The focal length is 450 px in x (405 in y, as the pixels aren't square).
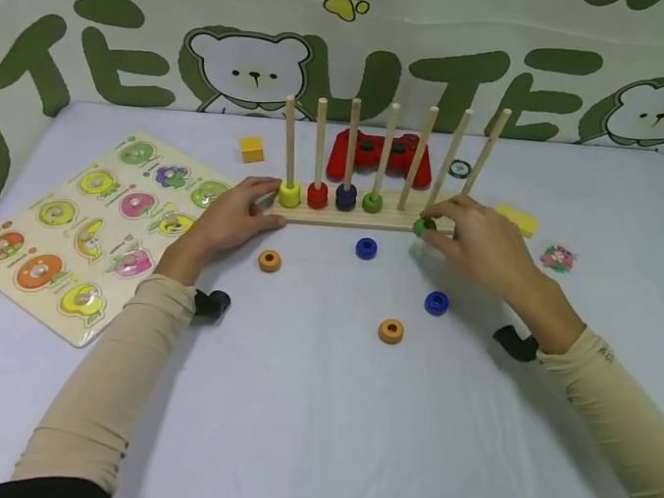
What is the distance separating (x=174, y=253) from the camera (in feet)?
1.638

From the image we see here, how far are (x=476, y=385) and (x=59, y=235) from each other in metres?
0.547

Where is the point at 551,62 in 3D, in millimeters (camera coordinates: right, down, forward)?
(304, -287, 600)

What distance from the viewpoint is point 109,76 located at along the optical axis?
2.226ft

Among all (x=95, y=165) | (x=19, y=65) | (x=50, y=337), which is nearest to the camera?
(x=50, y=337)

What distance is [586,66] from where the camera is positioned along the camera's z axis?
0.595 meters

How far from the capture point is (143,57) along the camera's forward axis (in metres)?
0.642

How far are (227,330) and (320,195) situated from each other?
0.221m

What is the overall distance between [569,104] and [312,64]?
0.393 metres

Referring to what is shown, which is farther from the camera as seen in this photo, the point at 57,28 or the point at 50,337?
the point at 57,28

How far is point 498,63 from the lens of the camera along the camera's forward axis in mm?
602

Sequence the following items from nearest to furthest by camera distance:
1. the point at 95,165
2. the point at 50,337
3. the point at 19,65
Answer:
1. the point at 50,337
2. the point at 19,65
3. the point at 95,165

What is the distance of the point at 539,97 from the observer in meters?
0.658

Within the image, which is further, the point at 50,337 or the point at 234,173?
the point at 234,173

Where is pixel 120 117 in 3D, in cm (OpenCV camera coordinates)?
(-33.4, -23.1, 70.7)

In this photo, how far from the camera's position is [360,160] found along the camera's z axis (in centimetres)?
67.7

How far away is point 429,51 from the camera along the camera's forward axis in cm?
57.6

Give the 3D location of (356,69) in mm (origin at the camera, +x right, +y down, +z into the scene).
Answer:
(35, -286, 627)

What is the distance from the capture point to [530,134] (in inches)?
28.65

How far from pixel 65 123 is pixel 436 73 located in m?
0.564

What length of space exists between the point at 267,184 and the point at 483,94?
355 mm

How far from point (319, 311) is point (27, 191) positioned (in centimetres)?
44.3
